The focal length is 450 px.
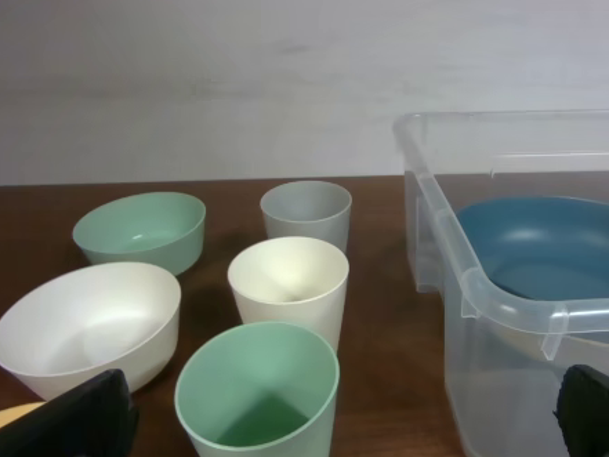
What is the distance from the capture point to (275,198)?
39.4 cm

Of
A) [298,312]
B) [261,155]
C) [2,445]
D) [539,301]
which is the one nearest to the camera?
[2,445]

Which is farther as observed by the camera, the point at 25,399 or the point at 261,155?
the point at 261,155

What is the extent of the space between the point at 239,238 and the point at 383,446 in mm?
287

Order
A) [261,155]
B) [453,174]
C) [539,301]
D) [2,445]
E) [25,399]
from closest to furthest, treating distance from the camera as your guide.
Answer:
[2,445] → [539,301] → [25,399] → [453,174] → [261,155]

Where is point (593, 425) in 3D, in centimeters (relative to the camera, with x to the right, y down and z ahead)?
(5.4, 3.7, 7.8)

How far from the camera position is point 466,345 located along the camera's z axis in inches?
8.41

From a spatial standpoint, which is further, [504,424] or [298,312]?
[298,312]

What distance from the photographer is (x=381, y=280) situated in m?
0.42

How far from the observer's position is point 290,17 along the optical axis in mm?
531

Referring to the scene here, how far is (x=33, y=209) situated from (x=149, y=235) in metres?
0.20

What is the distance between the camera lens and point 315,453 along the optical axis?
209mm

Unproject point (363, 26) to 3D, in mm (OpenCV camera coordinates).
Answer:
(71, -239, 529)

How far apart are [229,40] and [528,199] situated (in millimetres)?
387

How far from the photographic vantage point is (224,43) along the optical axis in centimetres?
55.2

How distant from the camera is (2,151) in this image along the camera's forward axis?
64.4cm

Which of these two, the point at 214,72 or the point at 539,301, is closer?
the point at 539,301

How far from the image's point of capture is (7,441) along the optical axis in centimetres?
6.9

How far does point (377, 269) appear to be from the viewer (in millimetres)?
430

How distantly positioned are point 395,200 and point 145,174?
0.35 meters

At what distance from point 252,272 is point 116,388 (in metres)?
0.23

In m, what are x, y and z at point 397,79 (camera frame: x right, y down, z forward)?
(0.117, -0.187, 0.555)

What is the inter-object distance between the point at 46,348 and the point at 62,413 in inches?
12.24
